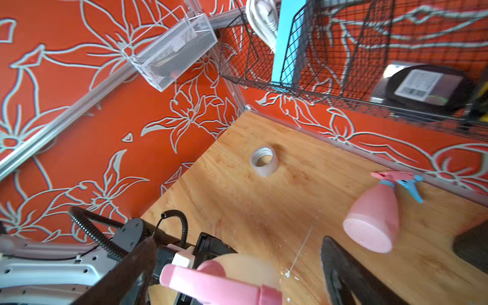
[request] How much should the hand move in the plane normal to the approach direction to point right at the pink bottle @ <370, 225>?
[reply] 24.5 centimeters right, 17.5 centimeters down
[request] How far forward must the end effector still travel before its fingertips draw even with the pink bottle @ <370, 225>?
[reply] 16.7 centimeters
